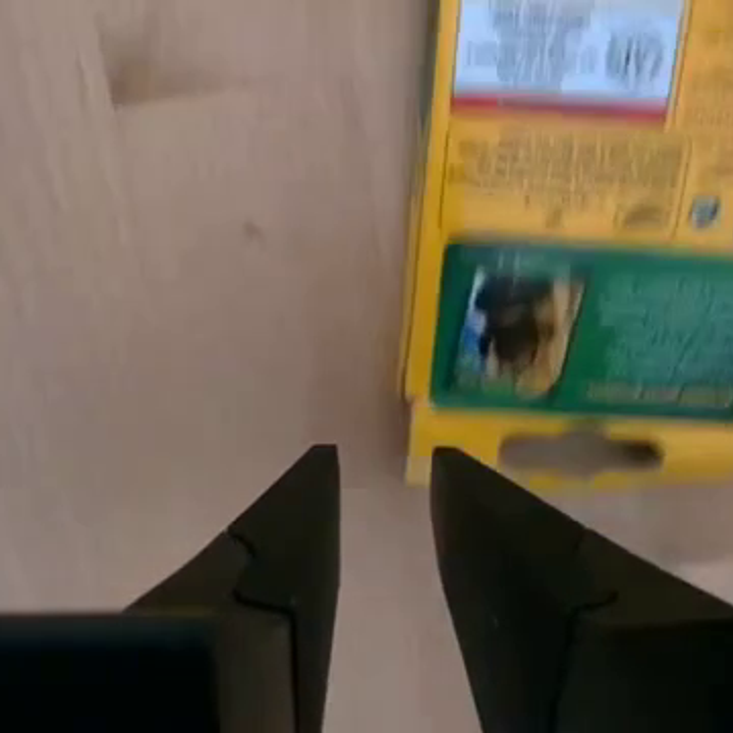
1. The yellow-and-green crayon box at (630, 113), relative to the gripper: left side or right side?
Right
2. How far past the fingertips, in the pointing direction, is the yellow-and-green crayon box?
2.6 centimetres
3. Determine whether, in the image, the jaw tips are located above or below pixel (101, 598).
Above
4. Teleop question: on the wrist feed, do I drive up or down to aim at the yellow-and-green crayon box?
Up
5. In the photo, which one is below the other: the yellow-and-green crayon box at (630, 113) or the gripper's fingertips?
The gripper's fingertips
